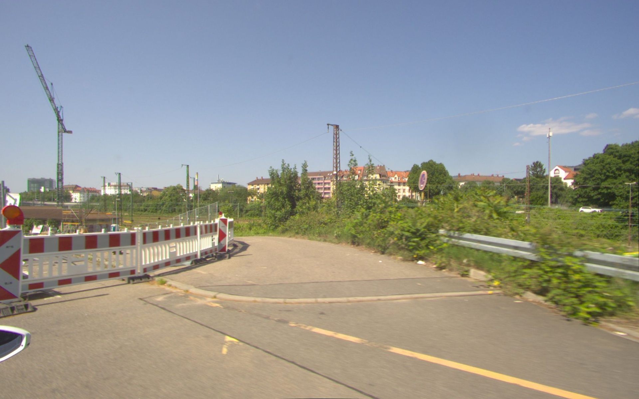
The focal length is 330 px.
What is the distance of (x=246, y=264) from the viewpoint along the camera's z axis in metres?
8.59

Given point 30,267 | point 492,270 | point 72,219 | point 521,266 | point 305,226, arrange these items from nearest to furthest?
1. point 521,266
2. point 492,270
3. point 30,267
4. point 305,226
5. point 72,219

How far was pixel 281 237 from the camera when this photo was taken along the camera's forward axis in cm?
1907

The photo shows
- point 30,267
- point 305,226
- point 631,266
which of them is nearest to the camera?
point 631,266

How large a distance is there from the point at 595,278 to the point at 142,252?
1181cm

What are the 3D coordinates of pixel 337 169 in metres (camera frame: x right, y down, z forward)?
(1.86, -3.76, 34.88)

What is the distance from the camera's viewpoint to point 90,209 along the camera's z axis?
66.4 m

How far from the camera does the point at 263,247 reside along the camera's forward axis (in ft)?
41.5

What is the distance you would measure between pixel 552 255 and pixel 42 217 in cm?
9601

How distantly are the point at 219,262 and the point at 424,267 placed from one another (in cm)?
550

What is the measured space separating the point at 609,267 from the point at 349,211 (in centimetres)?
1251

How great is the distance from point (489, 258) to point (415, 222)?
2.57 m

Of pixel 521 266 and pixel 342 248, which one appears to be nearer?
pixel 521 266

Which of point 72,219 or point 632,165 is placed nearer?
point 72,219

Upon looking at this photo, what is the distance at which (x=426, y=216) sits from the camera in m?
9.25

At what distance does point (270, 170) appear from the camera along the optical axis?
81.9 feet

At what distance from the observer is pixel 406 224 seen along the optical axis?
8.93 metres

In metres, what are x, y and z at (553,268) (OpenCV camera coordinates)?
(3.91, 1.02, 5.47)

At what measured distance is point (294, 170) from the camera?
24525mm

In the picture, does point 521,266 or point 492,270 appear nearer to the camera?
point 521,266

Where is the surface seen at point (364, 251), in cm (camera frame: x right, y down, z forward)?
(148, 150, 1096)

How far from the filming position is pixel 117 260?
9543 mm

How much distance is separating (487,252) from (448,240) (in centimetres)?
88
